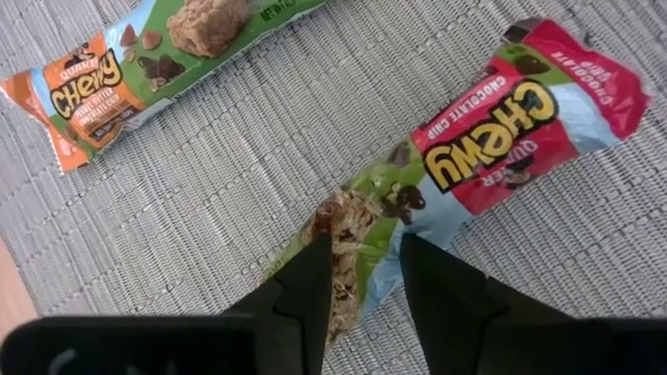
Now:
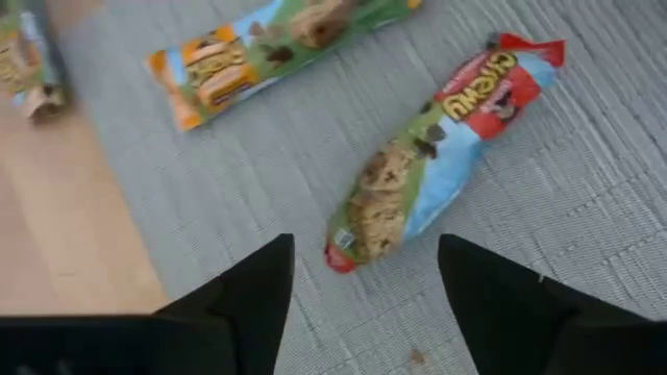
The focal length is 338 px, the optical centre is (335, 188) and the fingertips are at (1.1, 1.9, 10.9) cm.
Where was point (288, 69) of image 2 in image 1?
[180, 86]
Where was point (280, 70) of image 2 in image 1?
[170, 88]
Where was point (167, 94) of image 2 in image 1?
[42, 125]
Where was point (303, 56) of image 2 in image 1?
[196, 69]
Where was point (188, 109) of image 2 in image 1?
[68, 144]
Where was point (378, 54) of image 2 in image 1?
[299, 56]
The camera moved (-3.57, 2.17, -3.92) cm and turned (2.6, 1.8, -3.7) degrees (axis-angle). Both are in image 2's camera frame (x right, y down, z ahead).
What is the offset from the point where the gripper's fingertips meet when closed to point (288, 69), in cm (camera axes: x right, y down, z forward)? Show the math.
In image 1: (180, 86)
Lens distortion: small
With the camera's turn undone = (180, 86) rotated by (-2.6, -1.8, 3.7) degrees = (176, 91)
Parallax in x = 176 - 288 = -112 px
Pixels from centre = 176 - 335 = -159 px
Depth = (focal length * move right - pixels from centre * move ahead) / parallax = (338 * (-3.57) - (-159) * (-3.92)) / (-112) = (-1206.66 - 623.28) / (-112) = -1829.94 / (-112) = 16.3 cm
Right of the camera = (x - centre x) * depth / focal length = (288 - 335) * 16.3 / 338 = -2.3 cm
Down from the camera = (y - centre y) * depth / focal length = (69 - 188) * 16.3 / 338 = -5.7 cm
Offset = (right, down, depth) - fingertips = (-2.3, -5.7, 16.3) - (1.1, 1.9, 10.9) = (-3.4, -7.6, 5.4) cm
If I closed now, would that point be between the fingertips? no
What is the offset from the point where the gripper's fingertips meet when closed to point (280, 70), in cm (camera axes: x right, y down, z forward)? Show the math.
In image 1: (170, 88)
Lens distortion: small
With the camera's turn undone = (170, 88) rotated by (-2.6, -1.8, 3.7) degrees = (165, 92)
Parallax in x = 165 - 280 = -115 px
Pixels from centre = 165 - 335 = -170 px
Depth = (focal length * move right - pixels from centre * move ahead) / parallax = (338 * (-3.57) - (-170) * (-3.92)) / (-115) = (-1206.66 - 666.4) / (-115) = -1873.06 / (-115) = 16.3 cm
Right of the camera = (x - centre x) * depth / focal length = (280 - 335) * 16.3 / 338 = -2.7 cm
Down from the camera = (y - centre y) * depth / focal length = (70 - 188) * 16.3 / 338 = -5.7 cm
Offset = (right, down, depth) - fingertips = (-2.7, -5.7, 16.3) - (1.1, 1.9, 10.9) = (-3.8, -7.6, 5.4) cm
If I closed now, would that point be between the fingertips? no
